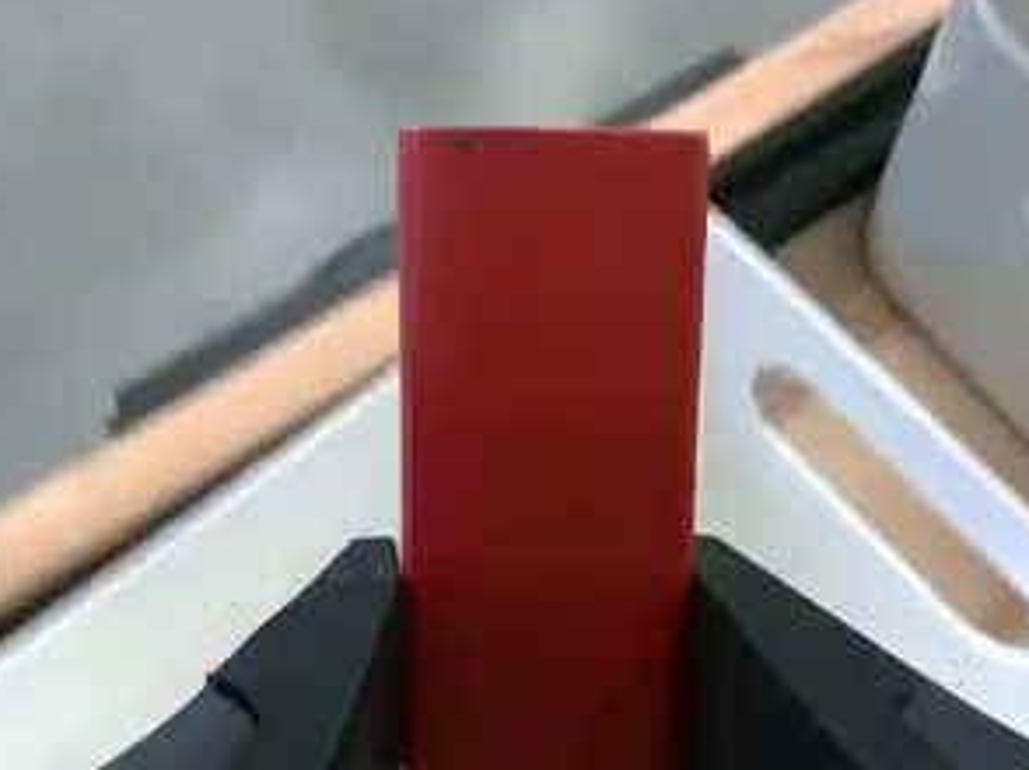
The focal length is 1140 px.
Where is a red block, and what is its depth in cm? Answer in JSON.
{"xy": [547, 215], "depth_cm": 10.5}
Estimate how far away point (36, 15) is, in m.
1.431
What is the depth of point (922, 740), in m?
0.069
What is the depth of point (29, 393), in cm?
121.3
